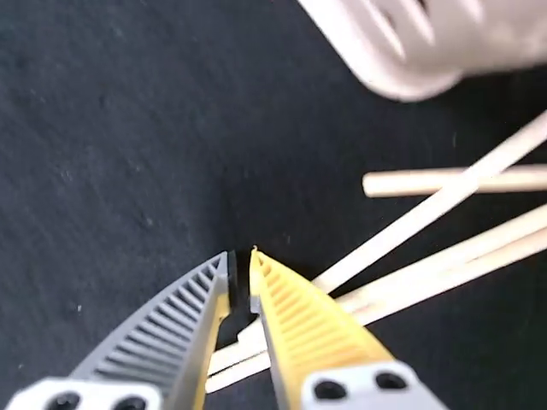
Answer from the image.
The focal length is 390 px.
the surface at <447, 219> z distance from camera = 11.9 cm.
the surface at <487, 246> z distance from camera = 11.9 cm.
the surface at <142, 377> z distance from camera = 7.8 cm.
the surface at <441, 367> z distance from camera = 13.0 cm.
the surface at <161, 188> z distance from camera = 12.2 cm.
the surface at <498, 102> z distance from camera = 11.0 cm.
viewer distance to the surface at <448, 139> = 11.3 cm.
